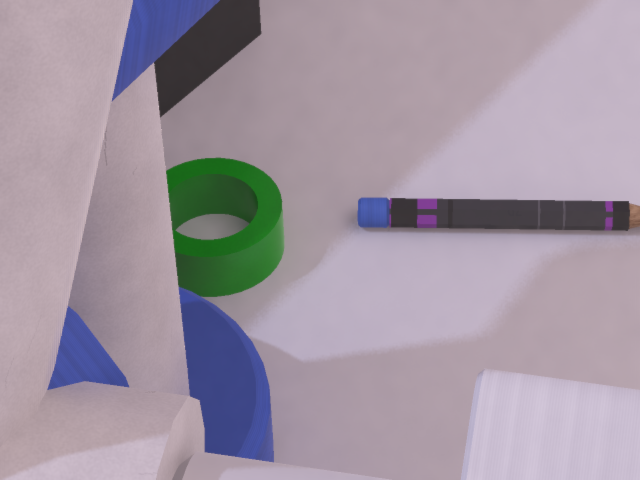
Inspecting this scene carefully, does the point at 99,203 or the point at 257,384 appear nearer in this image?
the point at 99,203

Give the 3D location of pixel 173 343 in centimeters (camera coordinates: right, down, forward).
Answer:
(-4.2, 2.9, 61.1)

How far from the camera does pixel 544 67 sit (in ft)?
2.62

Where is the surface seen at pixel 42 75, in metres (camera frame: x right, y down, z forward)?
(-0.055, -0.032, 0.423)

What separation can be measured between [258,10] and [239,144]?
0.207 ft

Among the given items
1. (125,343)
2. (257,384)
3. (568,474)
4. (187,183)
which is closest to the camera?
(568,474)

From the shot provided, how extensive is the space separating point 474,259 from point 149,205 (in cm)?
19.0

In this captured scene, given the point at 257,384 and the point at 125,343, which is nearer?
the point at 125,343

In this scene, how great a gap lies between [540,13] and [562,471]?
372 millimetres

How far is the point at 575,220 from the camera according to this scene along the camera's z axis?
2.398 ft

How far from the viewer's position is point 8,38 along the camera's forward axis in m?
0.41

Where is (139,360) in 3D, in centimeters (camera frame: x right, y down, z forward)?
(-5.0, 3.3, 59.6)

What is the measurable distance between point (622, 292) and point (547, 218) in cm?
3.7

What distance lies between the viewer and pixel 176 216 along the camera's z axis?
740mm

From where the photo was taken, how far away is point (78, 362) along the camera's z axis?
0.50 m

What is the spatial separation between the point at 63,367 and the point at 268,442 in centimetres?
16.0

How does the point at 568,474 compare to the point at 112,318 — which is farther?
the point at 112,318

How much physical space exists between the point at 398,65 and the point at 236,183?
3.92 inches

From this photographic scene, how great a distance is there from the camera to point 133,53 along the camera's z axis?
513 mm

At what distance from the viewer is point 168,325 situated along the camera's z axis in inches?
23.75

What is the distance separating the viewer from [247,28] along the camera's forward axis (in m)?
0.81

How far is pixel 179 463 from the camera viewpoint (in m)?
0.49

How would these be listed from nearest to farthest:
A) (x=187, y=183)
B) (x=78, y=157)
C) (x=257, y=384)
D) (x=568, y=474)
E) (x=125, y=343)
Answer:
1. (x=78, y=157)
2. (x=568, y=474)
3. (x=125, y=343)
4. (x=257, y=384)
5. (x=187, y=183)
